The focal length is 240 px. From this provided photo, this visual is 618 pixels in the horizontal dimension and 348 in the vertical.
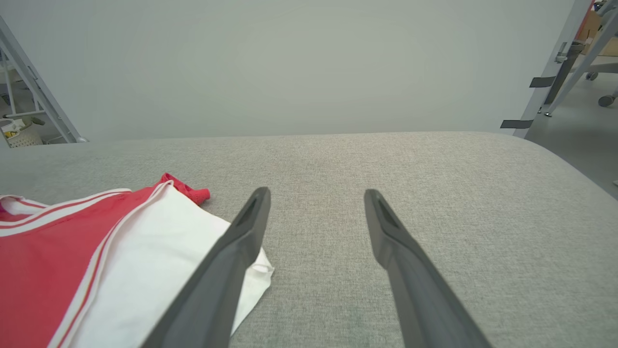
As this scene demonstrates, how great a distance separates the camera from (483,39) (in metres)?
0.418

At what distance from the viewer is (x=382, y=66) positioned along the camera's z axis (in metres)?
0.469

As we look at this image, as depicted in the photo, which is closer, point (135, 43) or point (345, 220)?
point (345, 220)

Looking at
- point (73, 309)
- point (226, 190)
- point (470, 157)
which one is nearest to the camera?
point (73, 309)

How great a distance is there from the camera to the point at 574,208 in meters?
0.215

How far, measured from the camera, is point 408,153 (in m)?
0.302

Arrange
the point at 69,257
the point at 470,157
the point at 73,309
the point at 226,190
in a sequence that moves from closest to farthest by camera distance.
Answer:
the point at 73,309
the point at 69,257
the point at 226,190
the point at 470,157

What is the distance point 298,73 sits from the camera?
49.7 cm

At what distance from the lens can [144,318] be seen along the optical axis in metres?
0.132

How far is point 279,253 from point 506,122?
1.916 feet

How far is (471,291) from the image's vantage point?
157 millimetres

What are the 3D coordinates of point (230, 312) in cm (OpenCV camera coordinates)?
(-2.1, 3.9, 6.5)

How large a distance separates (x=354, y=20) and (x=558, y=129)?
1296 mm

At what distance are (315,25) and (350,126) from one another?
0.726 ft

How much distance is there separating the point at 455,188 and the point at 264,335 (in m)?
0.219

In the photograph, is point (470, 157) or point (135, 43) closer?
point (470, 157)

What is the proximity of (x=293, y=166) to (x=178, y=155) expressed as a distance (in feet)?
0.541

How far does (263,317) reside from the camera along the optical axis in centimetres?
15.1

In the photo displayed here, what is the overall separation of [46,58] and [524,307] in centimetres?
95.3

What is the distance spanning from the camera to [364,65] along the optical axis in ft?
1.547

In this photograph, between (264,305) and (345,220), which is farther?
(345,220)

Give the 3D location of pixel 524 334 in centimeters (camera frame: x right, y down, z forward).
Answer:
(13.1, 9.8, 13.5)

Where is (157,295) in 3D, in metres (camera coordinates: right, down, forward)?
(-0.092, 0.075, 0.142)
